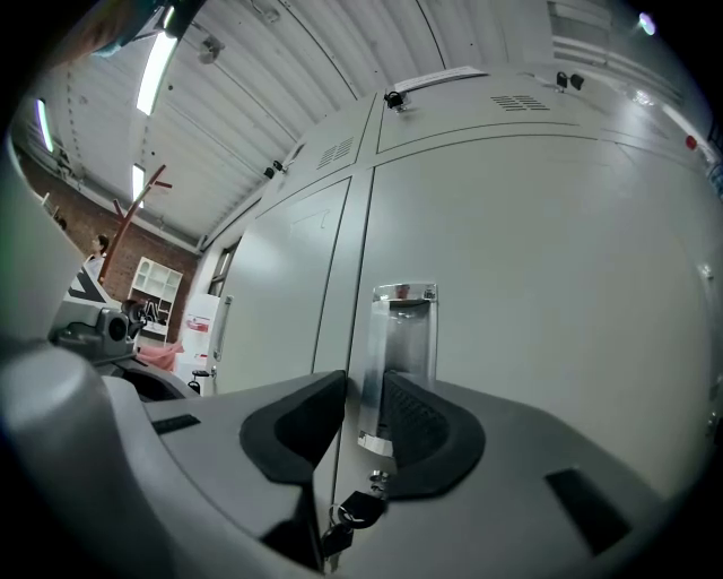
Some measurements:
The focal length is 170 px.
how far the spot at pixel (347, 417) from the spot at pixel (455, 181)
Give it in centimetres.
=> 19.3
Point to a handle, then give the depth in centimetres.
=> (403, 339), 10.6 centimeters
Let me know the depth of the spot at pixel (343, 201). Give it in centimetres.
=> 17.2
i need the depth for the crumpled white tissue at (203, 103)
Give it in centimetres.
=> can't see any crumpled white tissue
